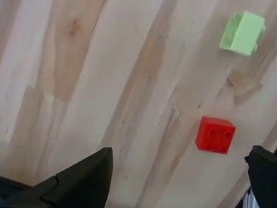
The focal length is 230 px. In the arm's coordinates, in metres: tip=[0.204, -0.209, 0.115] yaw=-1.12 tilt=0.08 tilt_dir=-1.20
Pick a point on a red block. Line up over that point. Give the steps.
Red block: pixel (216, 134)
Where the gripper would land: (159, 92)
Gap right in the image ~ 0.055 m
Gap up in the image ~ -0.039 m
Image right, in the arm's axes = (cos(yaw), sin(yaw)) = (cos(-1.12), sin(-1.12)) = (0.436, -0.900)
Image up, in the arm's axes = (-sin(yaw), cos(yaw)) = (0.900, 0.436)
Move = gap right * image right + gap up * image up = 0.055 * (0.436, -0.900) + (-0.039) * (0.900, 0.436) = (-0.011, -0.067) m
Goal = tip + move = (0.204, -0.209) + (-0.011, -0.067) = (0.193, -0.276) m
Distance to move = sqrt((-0.011)**2 + (-0.067)**2) = 0.068 m
Lined up before the move (within 0.02 m)? 0.068 >= 0.02, so no
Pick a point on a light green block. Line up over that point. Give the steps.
Light green block: pixel (242, 32)
Where the gripper would land: (159, 92)
Gap right in the image ~ 0.065 m
Gap up in the image ~ 0.057 m
Image right, in the arm's axes = (cos(yaw), sin(yaw)) = (cos(-1.12), sin(-1.12)) = (0.436, -0.900)
Image up, in the arm's axes = (-sin(yaw), cos(yaw)) = (0.900, 0.436)
Move = gap right * image right + gap up * image up = 0.065 * (0.436, -0.900) + 0.057 * (0.900, 0.436) = (0.080, -0.034) m
Goal = tip + move = (0.204, -0.209) + (0.080, -0.034) = (0.284, -0.243) m
Distance to move = sqrt(0.080**2 + (-0.034)**2) = 0.087 m
Lined up before the move (within 0.02 m)? 0.087 >= 0.02, so no
